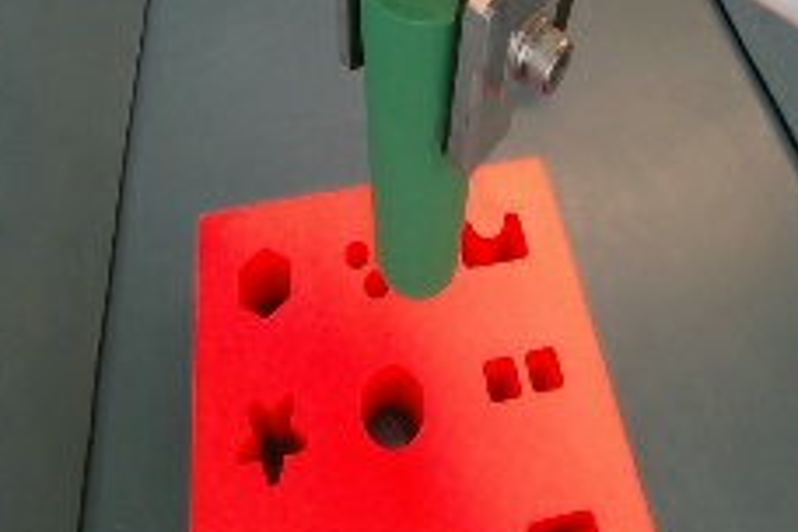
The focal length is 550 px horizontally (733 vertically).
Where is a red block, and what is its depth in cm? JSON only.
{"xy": [512, 502], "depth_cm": 27.8}
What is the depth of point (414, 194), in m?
0.157
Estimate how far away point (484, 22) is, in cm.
10.7
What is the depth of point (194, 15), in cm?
50.6
